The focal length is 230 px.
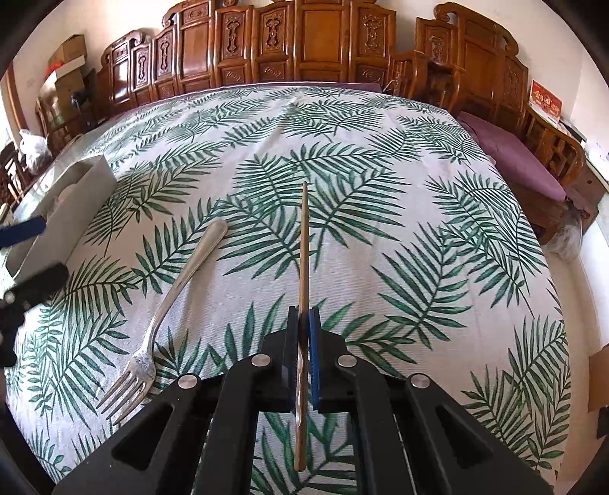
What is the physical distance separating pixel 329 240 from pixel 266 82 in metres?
1.158

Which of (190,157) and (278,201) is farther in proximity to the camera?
(190,157)

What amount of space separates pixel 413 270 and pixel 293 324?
103mm

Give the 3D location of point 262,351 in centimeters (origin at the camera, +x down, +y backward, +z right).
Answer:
(3.7, -8.6, -1.6)

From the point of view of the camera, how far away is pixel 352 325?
137 mm

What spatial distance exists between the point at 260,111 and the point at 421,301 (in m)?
0.381

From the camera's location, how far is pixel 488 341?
12.1cm

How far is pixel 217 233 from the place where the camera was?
181 mm

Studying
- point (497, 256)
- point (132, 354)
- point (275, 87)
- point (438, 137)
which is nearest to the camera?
point (132, 354)

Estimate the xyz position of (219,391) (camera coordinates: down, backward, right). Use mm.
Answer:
(47, -68, -29)

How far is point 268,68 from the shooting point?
882 millimetres

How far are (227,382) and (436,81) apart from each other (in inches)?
34.07

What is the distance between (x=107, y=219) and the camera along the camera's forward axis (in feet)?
0.669

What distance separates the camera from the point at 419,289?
150mm

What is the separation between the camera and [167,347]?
0.127m

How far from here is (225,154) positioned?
258 millimetres

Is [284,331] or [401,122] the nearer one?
[284,331]
